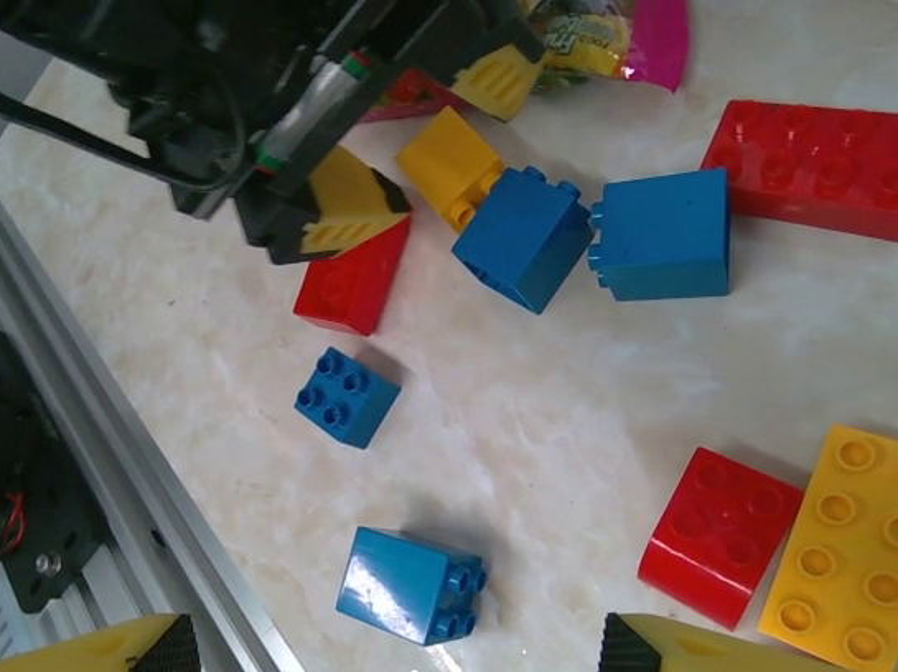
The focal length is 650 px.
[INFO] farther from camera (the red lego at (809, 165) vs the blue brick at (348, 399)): blue brick
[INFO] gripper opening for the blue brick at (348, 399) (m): 0.036
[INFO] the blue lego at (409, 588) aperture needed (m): 0.032
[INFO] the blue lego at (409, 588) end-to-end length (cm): 4.7
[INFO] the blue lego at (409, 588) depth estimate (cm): 22.2
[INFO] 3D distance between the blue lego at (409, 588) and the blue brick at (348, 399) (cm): 8.4
